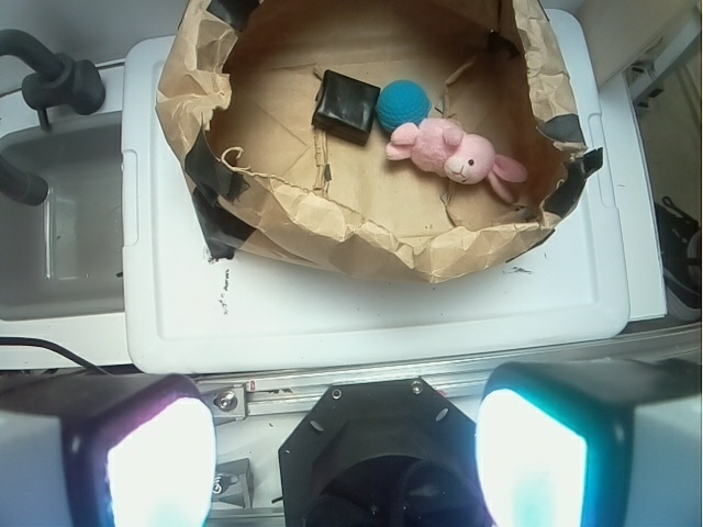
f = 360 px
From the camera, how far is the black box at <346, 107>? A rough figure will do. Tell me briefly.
Approximately 29 centimeters.
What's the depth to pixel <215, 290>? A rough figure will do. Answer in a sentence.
Its depth is about 32 centimeters.
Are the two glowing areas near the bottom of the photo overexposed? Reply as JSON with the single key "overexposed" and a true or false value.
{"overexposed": true}
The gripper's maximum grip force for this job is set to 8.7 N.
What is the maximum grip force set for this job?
8.7 N
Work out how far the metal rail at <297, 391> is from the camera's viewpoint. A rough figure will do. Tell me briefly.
31 centimeters, roughly.
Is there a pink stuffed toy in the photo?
Yes, there is.
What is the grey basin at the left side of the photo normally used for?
Washing things
